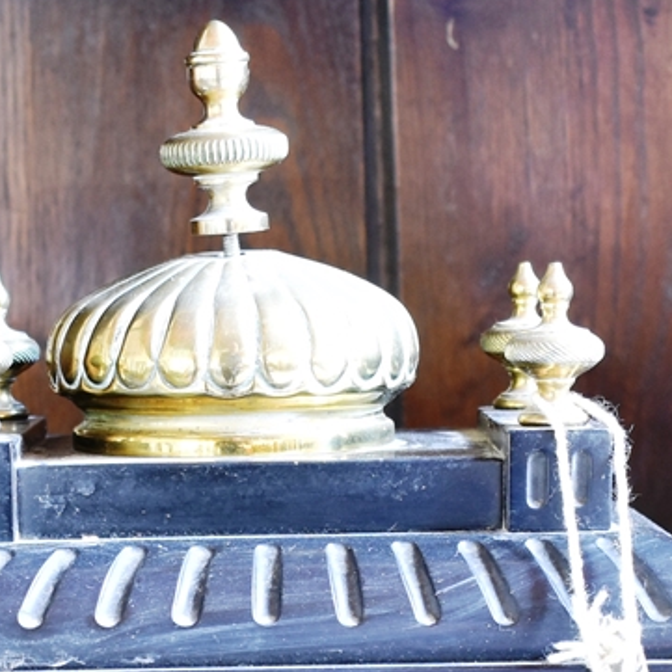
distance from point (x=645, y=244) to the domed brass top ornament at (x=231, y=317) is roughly 0.274 m
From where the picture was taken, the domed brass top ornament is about 0.894 m away.
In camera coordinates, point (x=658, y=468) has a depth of 1.143 m.
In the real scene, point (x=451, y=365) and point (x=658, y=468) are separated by 0.072 m, point to point.
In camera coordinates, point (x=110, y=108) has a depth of 1.123 m.
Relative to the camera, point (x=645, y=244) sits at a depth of 1.132 m.
